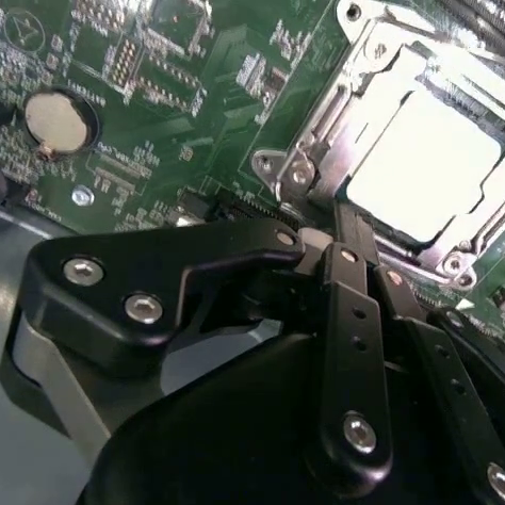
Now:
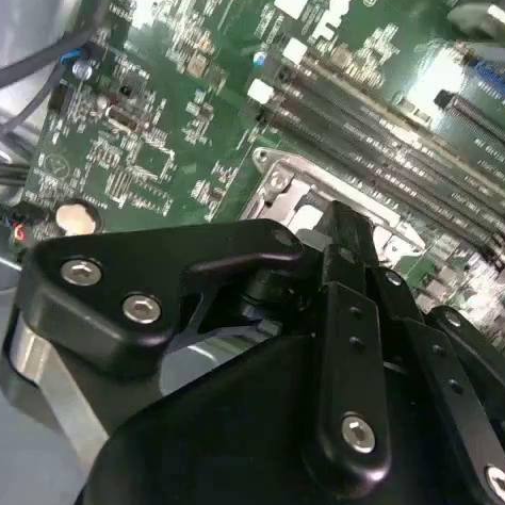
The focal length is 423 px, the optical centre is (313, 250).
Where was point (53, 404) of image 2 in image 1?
on the gripper
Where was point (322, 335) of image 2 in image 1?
on the gripper
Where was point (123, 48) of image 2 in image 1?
out of view
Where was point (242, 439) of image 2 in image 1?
on the gripper
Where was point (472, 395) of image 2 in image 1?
on the gripper
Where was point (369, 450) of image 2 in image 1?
on the gripper
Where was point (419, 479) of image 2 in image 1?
on the gripper
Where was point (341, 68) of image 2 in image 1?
out of view
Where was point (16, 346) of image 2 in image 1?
on the gripper
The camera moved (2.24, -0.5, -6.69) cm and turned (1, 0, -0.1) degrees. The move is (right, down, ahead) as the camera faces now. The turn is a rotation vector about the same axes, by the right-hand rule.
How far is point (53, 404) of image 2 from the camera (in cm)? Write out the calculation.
Same point in image 1: it moves with the camera, so can't triangulate
Estimated depth ≈ 7.0 cm
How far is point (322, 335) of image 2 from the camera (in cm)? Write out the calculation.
Same point in image 1: it moves with the camera, so can't triangulate
Estimated depth ≈ 8.3 cm
